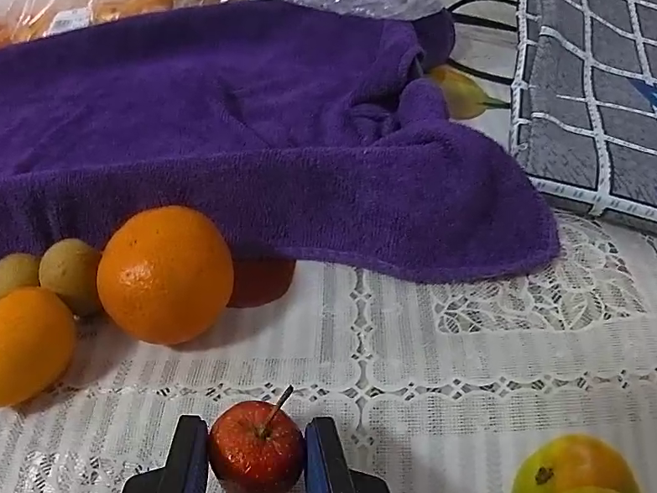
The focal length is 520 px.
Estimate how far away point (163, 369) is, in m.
0.160
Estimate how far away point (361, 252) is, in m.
0.170
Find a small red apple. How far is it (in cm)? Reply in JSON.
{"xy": [255, 449], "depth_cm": 11.0}
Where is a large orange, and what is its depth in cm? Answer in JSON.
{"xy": [164, 275], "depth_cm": 14.5}
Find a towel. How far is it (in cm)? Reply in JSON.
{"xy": [179, 133], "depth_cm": 24.8}
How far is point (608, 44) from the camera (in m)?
0.222
